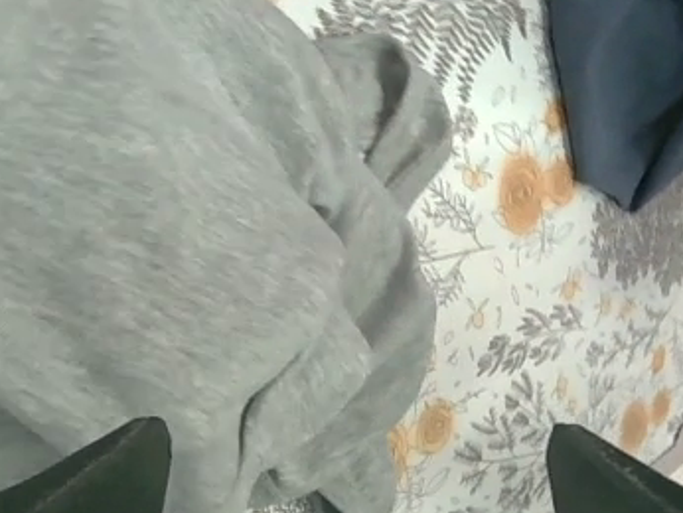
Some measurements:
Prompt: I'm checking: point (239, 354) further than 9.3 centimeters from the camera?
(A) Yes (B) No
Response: (A)

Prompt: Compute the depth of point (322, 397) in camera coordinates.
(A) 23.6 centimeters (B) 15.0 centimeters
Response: (A)

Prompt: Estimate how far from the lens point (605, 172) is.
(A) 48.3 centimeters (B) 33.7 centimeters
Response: (A)

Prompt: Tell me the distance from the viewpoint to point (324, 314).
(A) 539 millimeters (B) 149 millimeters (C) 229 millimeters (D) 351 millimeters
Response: (C)

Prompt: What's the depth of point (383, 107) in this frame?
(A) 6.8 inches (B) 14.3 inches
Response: (B)

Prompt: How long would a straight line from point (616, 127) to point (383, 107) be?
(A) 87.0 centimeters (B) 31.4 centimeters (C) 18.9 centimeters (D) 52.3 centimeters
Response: (C)

